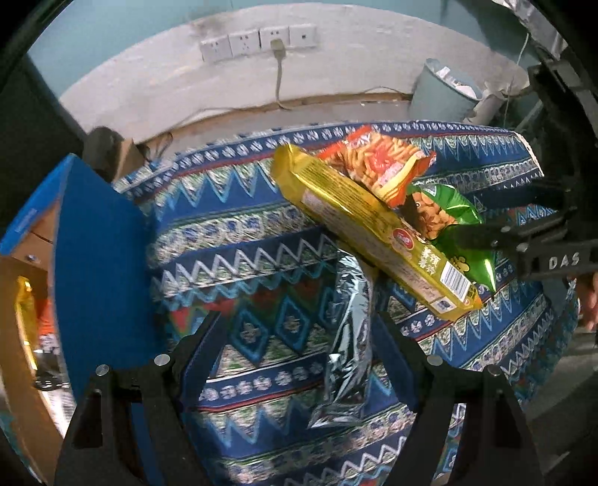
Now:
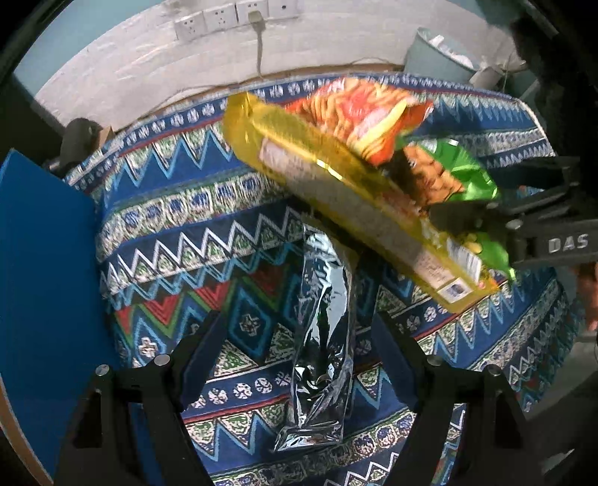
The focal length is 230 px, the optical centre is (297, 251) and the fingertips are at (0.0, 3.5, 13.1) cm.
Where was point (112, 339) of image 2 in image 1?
[161, 337]
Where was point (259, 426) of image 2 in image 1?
[294, 409]
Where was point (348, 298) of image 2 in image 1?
[369, 304]
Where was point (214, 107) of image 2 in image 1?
[261, 145]
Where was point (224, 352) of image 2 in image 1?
[270, 345]
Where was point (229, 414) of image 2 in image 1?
[270, 398]
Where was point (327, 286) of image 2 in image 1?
[356, 293]
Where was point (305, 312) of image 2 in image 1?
[338, 313]
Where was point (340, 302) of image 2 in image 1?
[364, 306]
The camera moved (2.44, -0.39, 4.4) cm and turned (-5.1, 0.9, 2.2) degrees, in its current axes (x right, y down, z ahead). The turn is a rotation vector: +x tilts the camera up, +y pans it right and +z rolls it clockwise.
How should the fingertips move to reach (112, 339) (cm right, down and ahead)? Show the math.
Same point in image 1: (161, 337)
Lens distortion: too large to triangulate
Depth ≈ 12.1 cm
Right of the camera ≈ -13.8 cm
Down from the camera ≈ 6.6 cm
Offset = (right, down, depth) - fingertips = (-13.8, 6.6, 12.1) - (0.0, 3.5, 13.1) = (-13.8, 3.1, -1.0) cm
Would the fingertips close on that exact spot? no
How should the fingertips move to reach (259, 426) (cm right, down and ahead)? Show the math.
Same point in image 1: (294, 409)
Lens distortion: too large to triangulate
Depth ≈ 11.7 cm
Right of the camera ≈ -2.5 cm
Down from the camera ≈ 11.4 cm
Offset = (right, down, depth) - fingertips = (-2.5, 11.4, 11.7) - (0.0, 3.5, 13.1) = (-2.5, 7.9, -1.4) cm
Would the fingertips close on that exact spot? no
